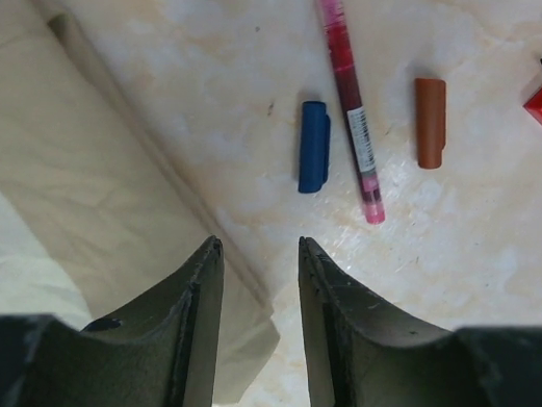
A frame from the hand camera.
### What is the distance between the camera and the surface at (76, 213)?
168 mm

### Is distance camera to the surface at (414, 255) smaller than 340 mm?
Yes

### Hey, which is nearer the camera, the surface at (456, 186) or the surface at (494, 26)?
The surface at (494, 26)

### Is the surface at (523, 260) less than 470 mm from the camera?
Yes

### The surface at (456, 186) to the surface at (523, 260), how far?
62 mm

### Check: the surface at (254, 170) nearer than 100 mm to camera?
No

